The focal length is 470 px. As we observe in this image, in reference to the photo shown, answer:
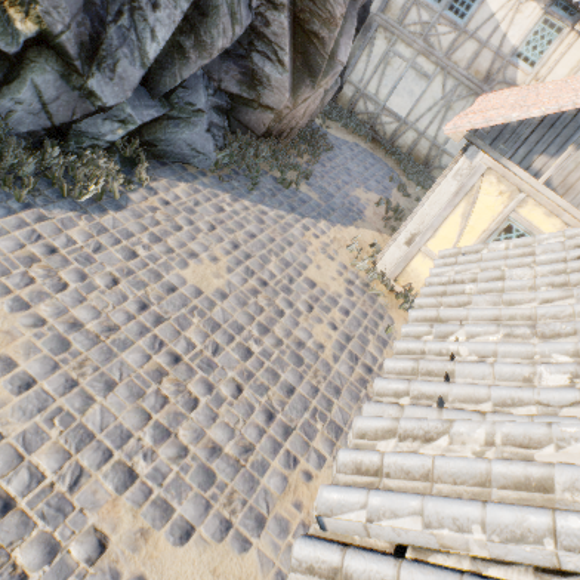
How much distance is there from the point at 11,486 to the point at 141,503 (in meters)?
1.04

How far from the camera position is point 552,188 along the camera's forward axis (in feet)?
22.3

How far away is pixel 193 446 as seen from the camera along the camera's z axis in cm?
519

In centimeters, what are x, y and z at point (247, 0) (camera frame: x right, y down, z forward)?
(-73, -503, 766)

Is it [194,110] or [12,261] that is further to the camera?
[194,110]

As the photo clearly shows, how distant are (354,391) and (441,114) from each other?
9546 mm

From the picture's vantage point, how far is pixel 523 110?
248 inches

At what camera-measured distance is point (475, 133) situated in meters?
6.89

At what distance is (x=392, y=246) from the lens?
27.7ft

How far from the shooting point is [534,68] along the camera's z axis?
1120 cm

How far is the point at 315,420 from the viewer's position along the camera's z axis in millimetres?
6071

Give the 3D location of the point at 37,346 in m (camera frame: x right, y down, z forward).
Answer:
(-2.49, 0.52, 5.12)

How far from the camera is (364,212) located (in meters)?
10.4

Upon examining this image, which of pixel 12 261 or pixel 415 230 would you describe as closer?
pixel 12 261

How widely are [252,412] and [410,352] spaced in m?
3.34

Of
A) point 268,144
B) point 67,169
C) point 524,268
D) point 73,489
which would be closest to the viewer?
point 524,268

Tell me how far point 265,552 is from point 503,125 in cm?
627

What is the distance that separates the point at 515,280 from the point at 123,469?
12.5 ft

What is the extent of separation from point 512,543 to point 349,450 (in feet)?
2.23

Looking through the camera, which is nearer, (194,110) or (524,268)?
(524,268)

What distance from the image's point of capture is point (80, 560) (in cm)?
421

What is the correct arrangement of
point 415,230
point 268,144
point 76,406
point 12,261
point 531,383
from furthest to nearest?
point 268,144, point 415,230, point 12,261, point 76,406, point 531,383

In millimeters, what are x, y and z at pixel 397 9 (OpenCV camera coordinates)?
(3012, -7865, 12048)
